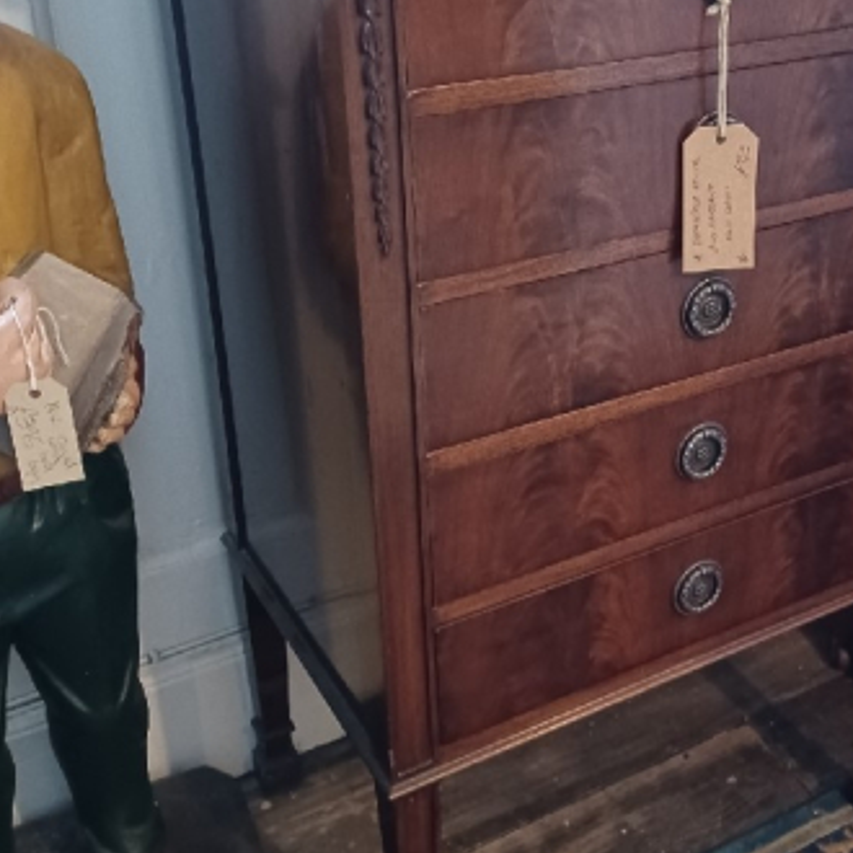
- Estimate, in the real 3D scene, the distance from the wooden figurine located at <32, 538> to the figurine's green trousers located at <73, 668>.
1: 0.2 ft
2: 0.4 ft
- 2
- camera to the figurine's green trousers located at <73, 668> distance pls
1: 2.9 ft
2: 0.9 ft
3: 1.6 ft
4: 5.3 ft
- 4
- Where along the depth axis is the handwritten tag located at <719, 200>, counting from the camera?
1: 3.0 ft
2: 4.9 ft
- 2
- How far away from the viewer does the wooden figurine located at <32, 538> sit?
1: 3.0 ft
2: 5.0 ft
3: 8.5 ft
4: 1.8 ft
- 2
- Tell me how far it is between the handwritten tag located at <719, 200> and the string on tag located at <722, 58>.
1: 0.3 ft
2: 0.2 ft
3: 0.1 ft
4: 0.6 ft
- 1
